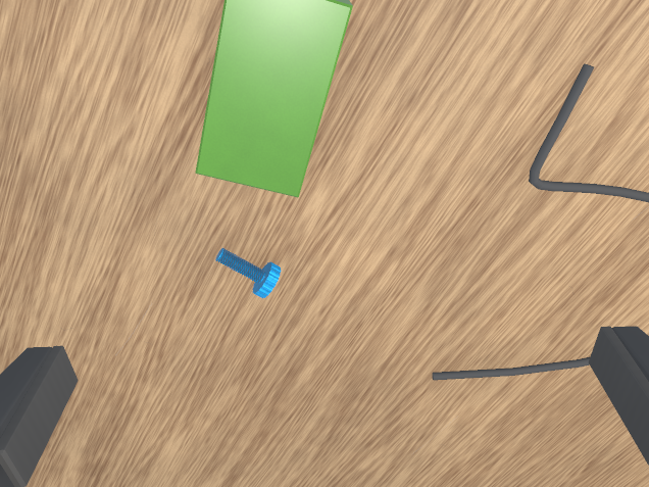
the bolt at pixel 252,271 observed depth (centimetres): 27.3
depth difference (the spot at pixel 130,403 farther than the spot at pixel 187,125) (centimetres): 9.2
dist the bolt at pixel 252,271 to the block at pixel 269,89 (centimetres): 10.2
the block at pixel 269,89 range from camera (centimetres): 20.6
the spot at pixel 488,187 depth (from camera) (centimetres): 26.6
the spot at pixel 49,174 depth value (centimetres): 25.3
